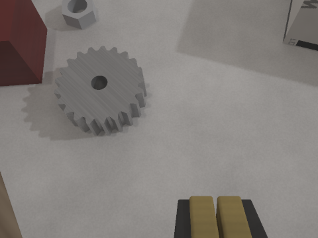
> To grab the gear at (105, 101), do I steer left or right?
left
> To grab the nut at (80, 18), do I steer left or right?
left
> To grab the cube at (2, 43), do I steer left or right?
left
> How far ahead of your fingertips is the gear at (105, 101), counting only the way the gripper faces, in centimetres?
6.0 centimetres
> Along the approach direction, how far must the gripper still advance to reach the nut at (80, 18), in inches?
4.1 inches
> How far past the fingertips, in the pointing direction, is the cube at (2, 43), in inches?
2.4 inches
